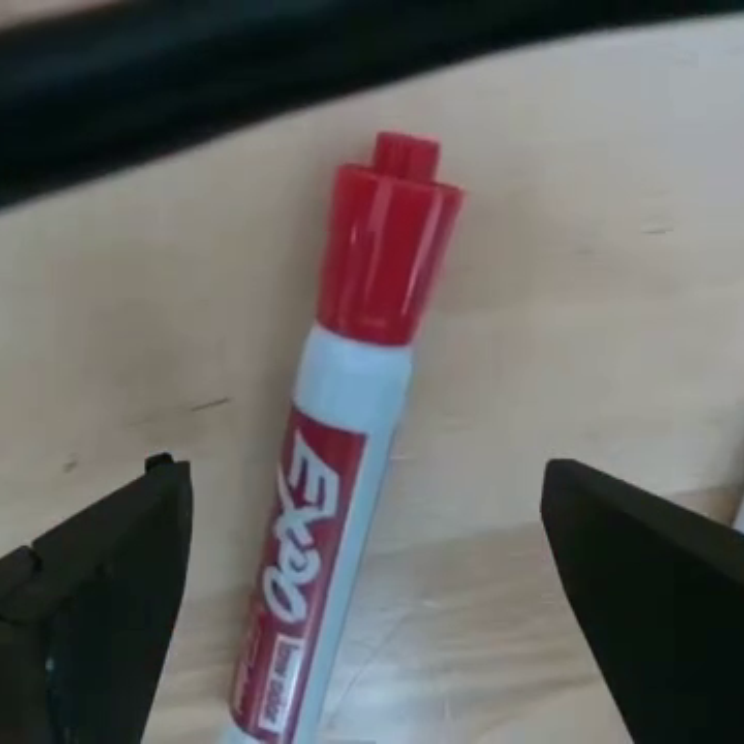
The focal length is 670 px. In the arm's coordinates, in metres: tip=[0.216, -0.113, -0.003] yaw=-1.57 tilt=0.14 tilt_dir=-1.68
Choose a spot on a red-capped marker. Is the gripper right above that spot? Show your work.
Red-capped marker: at (335, 466)
Spot straight below the gripper: (376, 495)
Offset right in the picture: about -0.007 m
Offset up in the picture: about 0.008 m
Picture right, in the arm's axes = (cos(yaw), sin(yaw)) = (cos(-1.57), sin(-1.57)) = (0.001, -1.000)
Picture up, in the arm's axes = (-sin(yaw), cos(yaw)) = (1.000, 0.001)
Move = offset right * picture right + offset up * picture up = -0.007 * (0.001, -1.000) + 0.008 * (1.000, 0.001) = (0.008, 0.007) m
New position = tip + move = (0.216, -0.113) + (0.008, 0.007) = (0.224, -0.106) m
Distance to move = sqrt(0.008^2 + 0.007^2) = 0.011 m
Lined up (within 0.02 m)? 0.011 < 0.02, so yes
